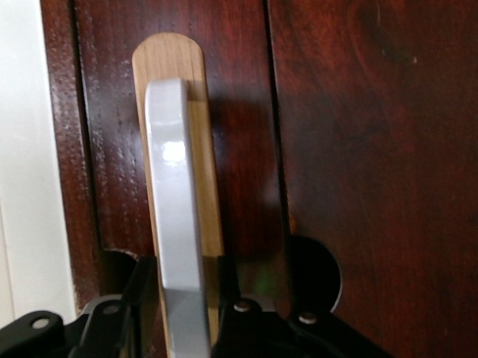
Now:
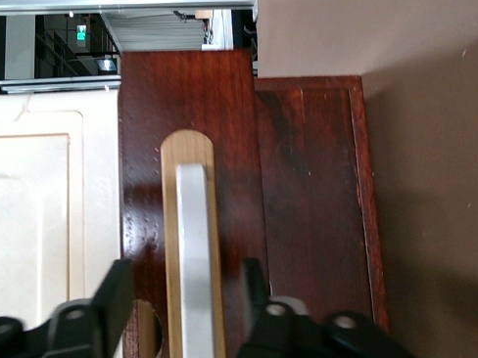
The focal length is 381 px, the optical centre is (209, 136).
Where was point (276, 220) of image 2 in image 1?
[350, 152]
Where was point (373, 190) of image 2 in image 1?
out of view
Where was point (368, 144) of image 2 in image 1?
out of view
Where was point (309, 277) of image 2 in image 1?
[411, 253]
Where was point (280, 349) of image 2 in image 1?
on the gripper
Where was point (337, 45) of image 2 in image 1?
out of view
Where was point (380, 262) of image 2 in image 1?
out of view
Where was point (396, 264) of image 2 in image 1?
out of view
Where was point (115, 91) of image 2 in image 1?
out of view
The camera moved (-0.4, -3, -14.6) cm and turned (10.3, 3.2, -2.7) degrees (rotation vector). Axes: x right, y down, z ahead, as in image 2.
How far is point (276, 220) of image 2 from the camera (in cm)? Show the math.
Match in image 1: (350, 152)
Lens distortion: small
Corrected for the turn = (350, 152) rotated by (-10.3, -3.2, 2.7) degrees = (327, 227)
Disparity in x = 327 - 276 = 51 px
Pixels from centre = 327 - 209 = 118 px
Depth = (focal length * move right - pixels from centre * move ahead) / disparity = (381 * (-0.4) - 118 * (-14.6)) / 51 = (-152.4 - (-1722.8)) / 51 = 1570.4 / 51 = 30.8 cm
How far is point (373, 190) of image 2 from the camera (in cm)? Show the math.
Match in image 1: out of view, so can't triangulate
Depth by eye ≈ 30.8 cm
